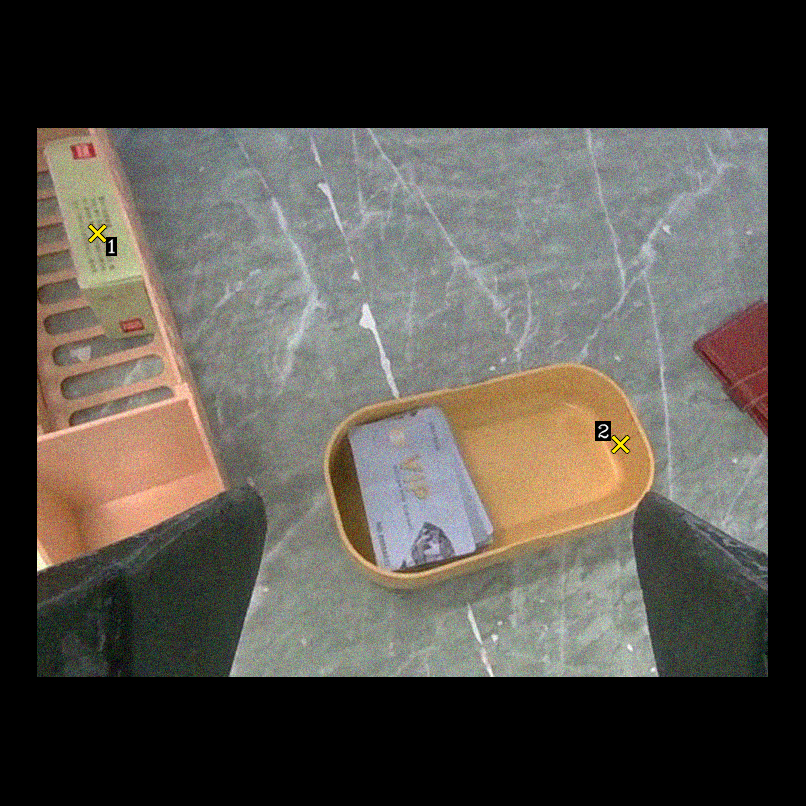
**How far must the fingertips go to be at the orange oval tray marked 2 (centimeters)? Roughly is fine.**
28 cm

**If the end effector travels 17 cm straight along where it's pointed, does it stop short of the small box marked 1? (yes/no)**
yes

